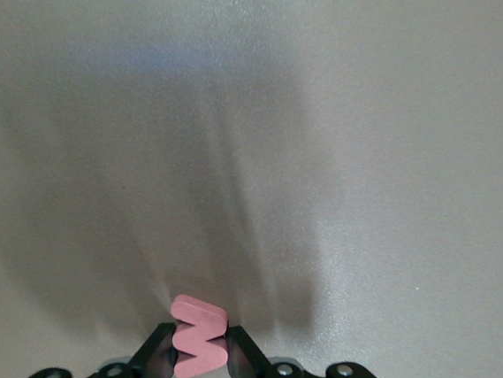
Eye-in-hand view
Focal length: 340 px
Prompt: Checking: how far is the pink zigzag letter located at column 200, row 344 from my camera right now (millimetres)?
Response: 146 millimetres

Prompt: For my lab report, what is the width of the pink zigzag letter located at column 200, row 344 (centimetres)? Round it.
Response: 2 centimetres

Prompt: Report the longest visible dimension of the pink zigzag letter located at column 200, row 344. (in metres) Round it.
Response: 0.03 metres

